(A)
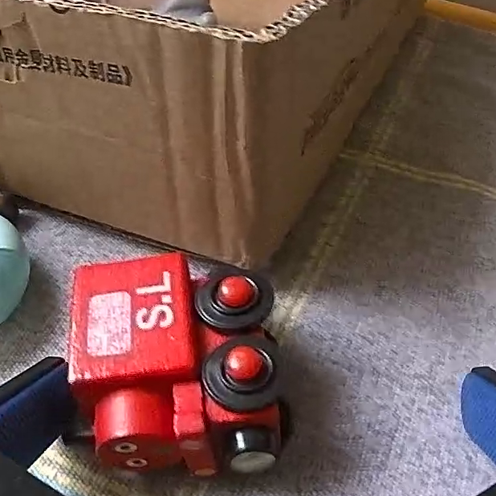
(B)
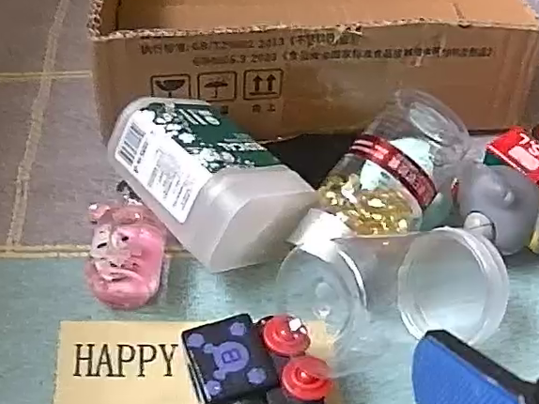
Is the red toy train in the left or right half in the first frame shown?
left
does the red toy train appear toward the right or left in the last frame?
right
